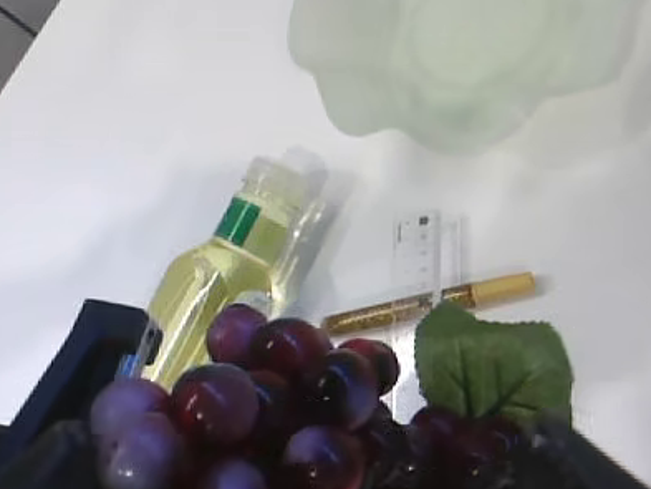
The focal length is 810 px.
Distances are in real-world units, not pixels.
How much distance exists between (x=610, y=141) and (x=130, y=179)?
35.4 cm

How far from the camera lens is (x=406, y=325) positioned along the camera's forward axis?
0.481 metres

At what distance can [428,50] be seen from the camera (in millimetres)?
544

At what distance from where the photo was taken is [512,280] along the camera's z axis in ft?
1.500

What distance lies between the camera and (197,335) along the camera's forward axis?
1.639ft

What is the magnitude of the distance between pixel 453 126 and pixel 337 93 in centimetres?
7.6

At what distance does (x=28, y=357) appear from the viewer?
62.2 cm

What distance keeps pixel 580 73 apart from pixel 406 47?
118 mm

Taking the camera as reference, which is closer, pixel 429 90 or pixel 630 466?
pixel 630 466

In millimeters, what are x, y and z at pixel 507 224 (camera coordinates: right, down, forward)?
(107, -12, 481)

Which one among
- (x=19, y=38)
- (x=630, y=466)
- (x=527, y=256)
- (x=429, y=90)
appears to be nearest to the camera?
(x=630, y=466)

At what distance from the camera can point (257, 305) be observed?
1.662ft

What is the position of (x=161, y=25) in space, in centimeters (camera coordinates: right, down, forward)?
(-13.4, -17.9, 67.0)

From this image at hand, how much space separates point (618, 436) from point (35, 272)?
451 mm

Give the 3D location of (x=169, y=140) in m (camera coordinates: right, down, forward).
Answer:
(-0.120, -0.080, 0.626)

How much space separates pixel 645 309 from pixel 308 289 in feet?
0.665

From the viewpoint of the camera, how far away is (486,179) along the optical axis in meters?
0.496

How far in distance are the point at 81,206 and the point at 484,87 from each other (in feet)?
1.078

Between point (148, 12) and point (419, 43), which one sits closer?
point (419, 43)

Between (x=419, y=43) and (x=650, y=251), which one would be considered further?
(x=419, y=43)

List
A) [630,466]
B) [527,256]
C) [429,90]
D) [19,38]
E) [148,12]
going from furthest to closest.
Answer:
[19,38] > [148,12] > [429,90] > [527,256] > [630,466]

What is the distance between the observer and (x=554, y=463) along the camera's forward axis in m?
0.102

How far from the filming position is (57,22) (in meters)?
0.733
